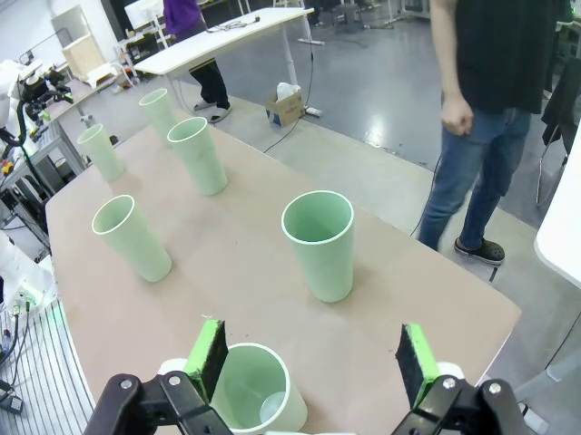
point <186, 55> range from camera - 167.2 cm.
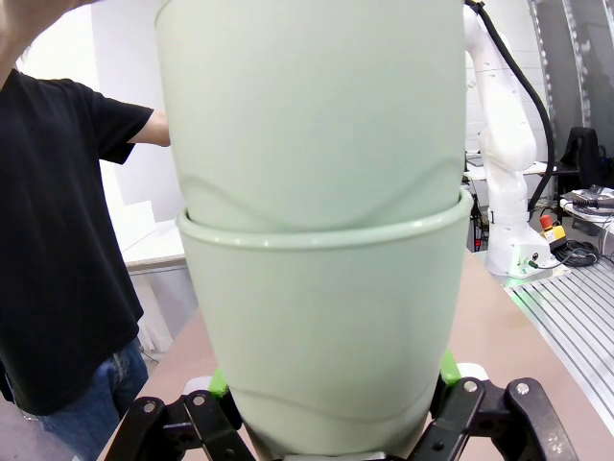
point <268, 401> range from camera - 8.5 cm.
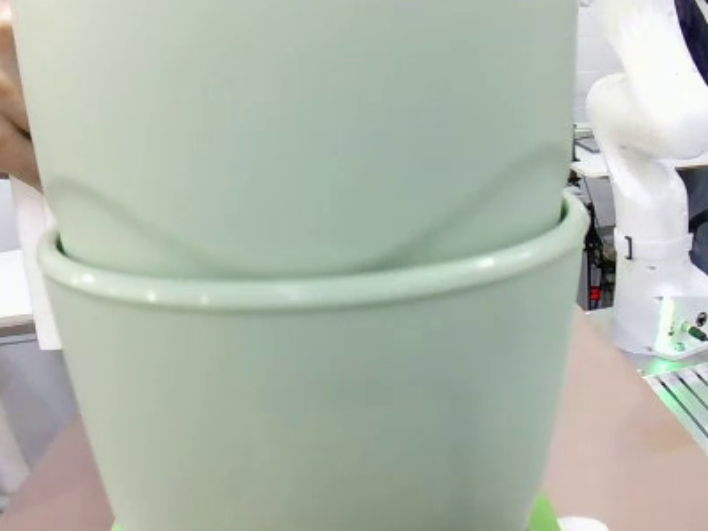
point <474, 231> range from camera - 6.7 cm.
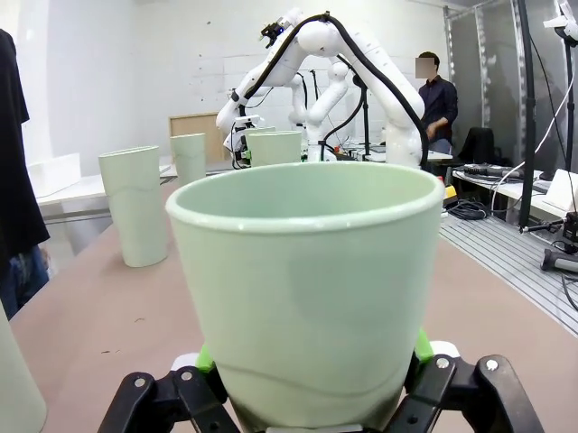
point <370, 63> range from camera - 82.0 cm.
